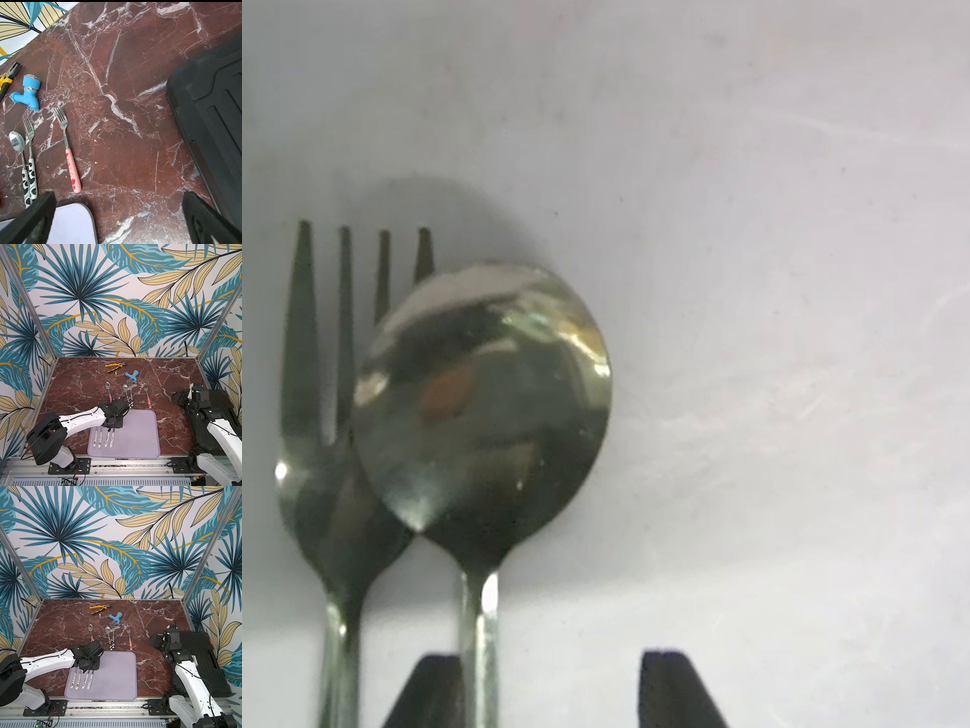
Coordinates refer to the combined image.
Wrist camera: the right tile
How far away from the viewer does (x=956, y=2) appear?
0.108m

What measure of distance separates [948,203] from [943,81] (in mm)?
18

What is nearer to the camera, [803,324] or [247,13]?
[247,13]

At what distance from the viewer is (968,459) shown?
13.4cm

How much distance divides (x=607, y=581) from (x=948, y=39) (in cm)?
9.7

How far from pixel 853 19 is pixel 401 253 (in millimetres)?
74

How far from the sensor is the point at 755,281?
4.56 inches

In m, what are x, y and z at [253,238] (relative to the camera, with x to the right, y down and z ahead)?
(-0.050, -0.017, 0.098)

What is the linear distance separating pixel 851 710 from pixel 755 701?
0.019 m

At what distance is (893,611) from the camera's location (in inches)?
5.57

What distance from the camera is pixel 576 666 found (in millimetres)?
132

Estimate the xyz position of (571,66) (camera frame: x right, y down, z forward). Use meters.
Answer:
(-0.005, -0.040, 0.100)

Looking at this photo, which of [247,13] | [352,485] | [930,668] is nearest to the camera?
[247,13]

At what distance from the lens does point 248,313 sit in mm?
102

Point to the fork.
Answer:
(339,433)

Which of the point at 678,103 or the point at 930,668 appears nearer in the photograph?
the point at 678,103

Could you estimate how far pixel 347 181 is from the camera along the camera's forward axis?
9.9 cm

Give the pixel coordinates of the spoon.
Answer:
(484, 399)

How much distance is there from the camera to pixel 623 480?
122mm
